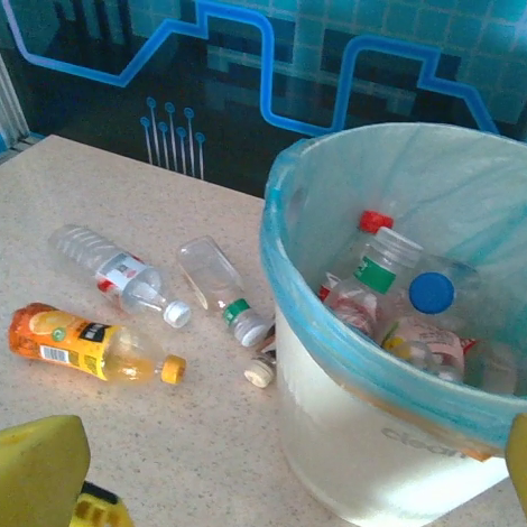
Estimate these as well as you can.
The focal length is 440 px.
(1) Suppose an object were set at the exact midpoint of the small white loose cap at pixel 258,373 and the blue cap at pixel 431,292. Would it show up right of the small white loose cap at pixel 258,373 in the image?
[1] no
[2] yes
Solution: 2
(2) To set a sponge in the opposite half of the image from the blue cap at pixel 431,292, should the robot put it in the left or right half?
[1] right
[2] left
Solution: 2
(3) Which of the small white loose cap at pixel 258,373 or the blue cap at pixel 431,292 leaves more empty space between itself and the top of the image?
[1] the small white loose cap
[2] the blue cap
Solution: 1
